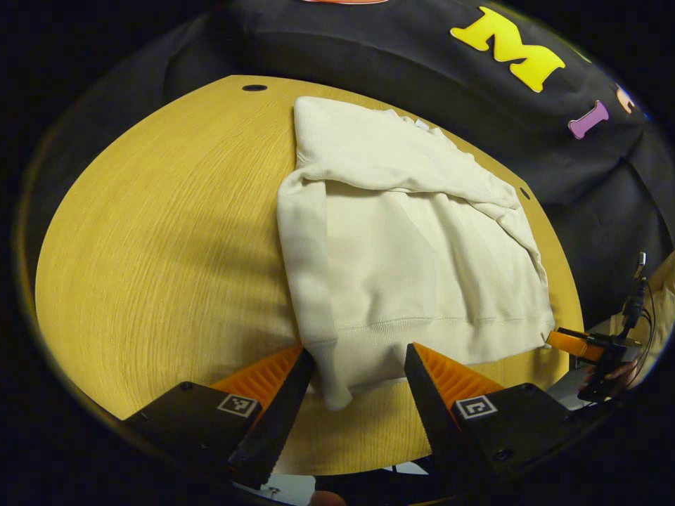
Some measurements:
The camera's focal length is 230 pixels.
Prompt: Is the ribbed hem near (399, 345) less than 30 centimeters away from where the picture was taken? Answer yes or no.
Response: Yes

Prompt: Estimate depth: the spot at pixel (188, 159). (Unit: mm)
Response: 184 millimeters

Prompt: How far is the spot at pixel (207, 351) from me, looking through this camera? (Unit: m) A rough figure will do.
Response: 0.12 meters

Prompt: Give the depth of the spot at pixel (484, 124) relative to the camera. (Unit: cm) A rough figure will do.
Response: 43 centimeters

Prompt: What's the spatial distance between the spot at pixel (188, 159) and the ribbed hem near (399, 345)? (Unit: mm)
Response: 283 millimeters

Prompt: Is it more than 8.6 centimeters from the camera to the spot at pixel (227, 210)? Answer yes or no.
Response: Yes

